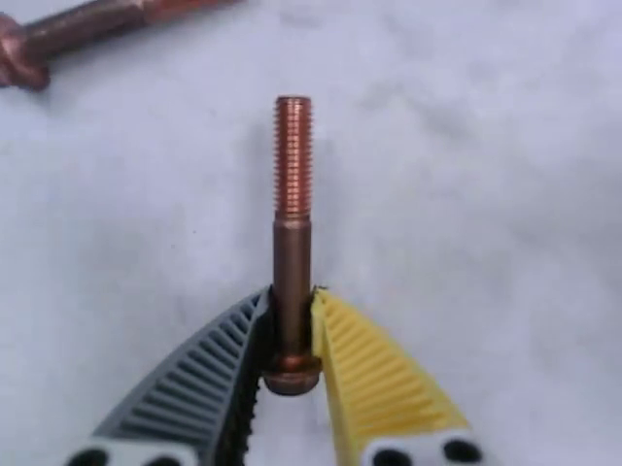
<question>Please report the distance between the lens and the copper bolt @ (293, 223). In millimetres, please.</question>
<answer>116</answer>
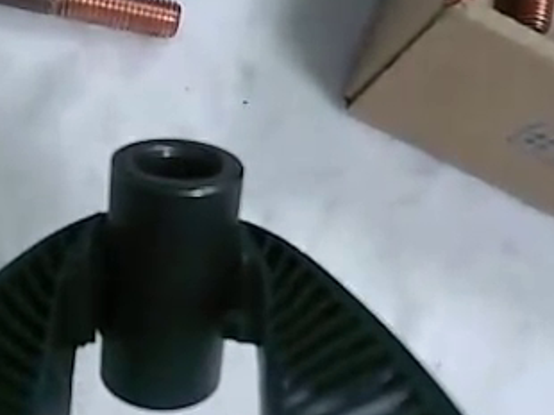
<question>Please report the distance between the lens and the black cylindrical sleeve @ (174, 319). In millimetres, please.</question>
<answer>122</answer>
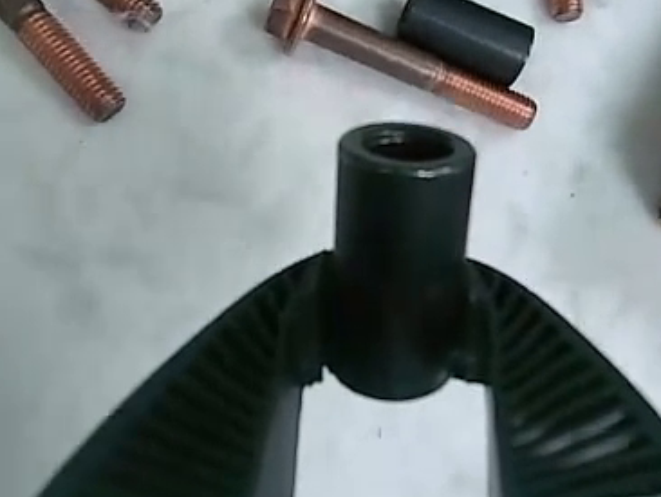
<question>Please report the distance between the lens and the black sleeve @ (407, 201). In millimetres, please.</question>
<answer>110</answer>
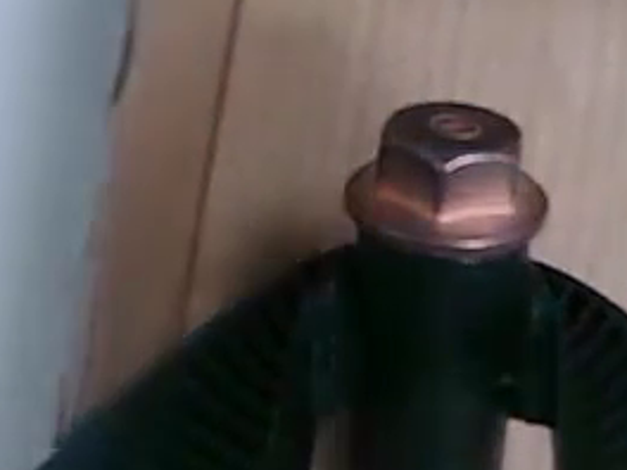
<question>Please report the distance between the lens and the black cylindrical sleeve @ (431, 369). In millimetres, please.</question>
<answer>115</answer>
